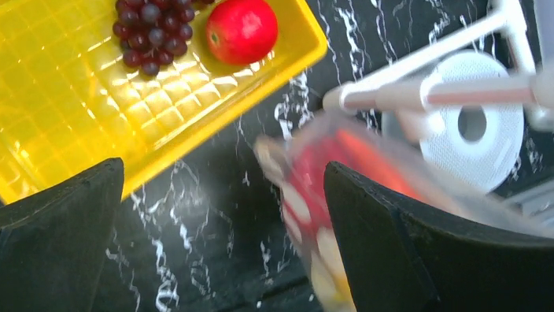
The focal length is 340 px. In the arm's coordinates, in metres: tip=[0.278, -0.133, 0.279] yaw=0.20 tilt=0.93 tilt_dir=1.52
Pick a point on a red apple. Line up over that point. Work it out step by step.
Red apple: at (241, 24)
Going straight down, the gripper lands at: (153, 144)
Offset right in the image: about 0.082 m
Offset up in the image: about 0.126 m
Image right, in the arm's axes = (cos(yaw), sin(yaw)) = (cos(0.20), sin(0.20)) = (0.980, 0.199)
Image up, in the arm's axes = (-sin(yaw), cos(yaw)) = (-0.199, 0.980)
Move = offset right * image right + offset up * image up = 0.082 * (0.980, 0.199) + 0.126 * (-0.199, 0.980) = (0.055, 0.140) m
New position = tip + move = (0.278, -0.133) + (0.055, 0.140) = (0.333, 0.007) m
Length of the move = sqrt(0.055^2 + 0.140^2) = 0.150 m
Lined up to begin with (within 0.02 m)? 0.150 >= 0.02, so no
